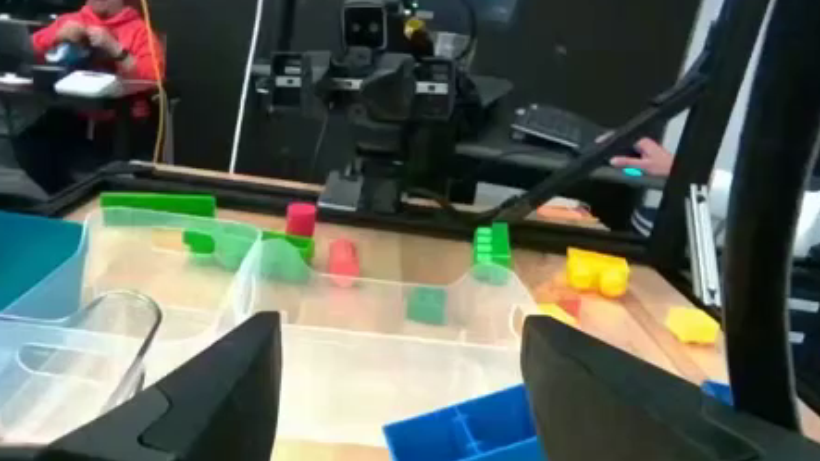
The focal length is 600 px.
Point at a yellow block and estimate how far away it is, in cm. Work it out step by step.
Location: (598, 273)
Endpoints: (567, 267), (628, 280)
Size in the image = sqrt((628 - 567)**2 + (280 - 267)**2) = 62 px
Actual size ~ 6.4 cm
Distance from the camera = focal length * actual size / size in the image = 600 * 6.4 / 62 = 61.9 cm
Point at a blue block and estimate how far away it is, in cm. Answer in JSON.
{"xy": [467, 454], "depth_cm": 25.5}
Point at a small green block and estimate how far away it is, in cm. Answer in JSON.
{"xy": [426, 299], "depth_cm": 53.7}
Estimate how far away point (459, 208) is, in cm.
86.7
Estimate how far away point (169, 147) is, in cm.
266.1
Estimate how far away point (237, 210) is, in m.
0.78
